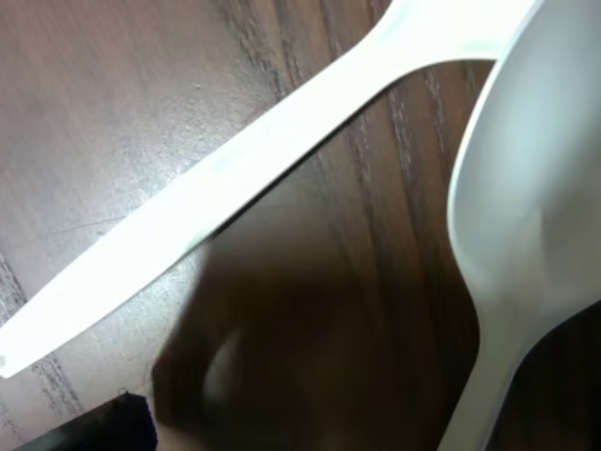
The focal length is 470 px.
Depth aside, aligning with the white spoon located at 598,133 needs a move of 1.5 inches right and 2.2 inches up.
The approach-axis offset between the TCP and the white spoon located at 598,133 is 0.3 inches.
